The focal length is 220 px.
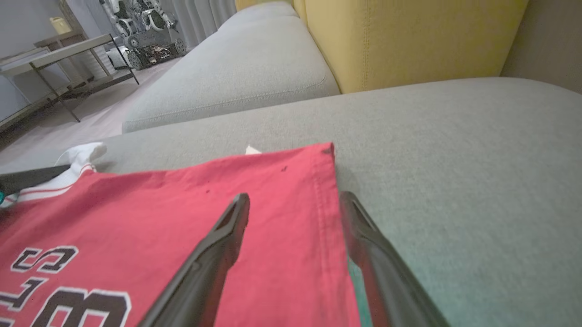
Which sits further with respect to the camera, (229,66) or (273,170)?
(229,66)

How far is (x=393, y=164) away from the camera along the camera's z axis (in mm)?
198

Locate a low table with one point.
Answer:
(54,50)

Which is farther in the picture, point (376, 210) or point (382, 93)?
point (382, 93)

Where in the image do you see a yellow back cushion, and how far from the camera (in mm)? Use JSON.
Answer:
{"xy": [409, 36], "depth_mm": 378}

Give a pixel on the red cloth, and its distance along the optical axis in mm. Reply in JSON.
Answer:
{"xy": [159, 213], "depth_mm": 187}

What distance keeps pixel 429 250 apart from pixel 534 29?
507 mm

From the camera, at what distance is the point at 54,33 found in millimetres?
2158

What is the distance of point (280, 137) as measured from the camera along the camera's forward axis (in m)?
0.258

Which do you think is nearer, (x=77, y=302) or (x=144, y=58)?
(x=77, y=302)

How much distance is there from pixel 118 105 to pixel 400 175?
2.251 m

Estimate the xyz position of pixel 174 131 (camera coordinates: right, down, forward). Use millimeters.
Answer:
(-174, -76, 334)

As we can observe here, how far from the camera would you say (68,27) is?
2.176 m

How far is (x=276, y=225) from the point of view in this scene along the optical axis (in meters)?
0.155

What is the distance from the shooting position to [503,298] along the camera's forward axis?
11.6 cm

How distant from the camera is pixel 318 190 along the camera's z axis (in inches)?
6.42

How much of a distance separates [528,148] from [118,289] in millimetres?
346

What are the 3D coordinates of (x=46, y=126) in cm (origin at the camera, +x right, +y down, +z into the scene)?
(-201.5, -45.9, 174.8)

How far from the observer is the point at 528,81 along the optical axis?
318 mm

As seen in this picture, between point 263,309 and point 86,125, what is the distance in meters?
2.111
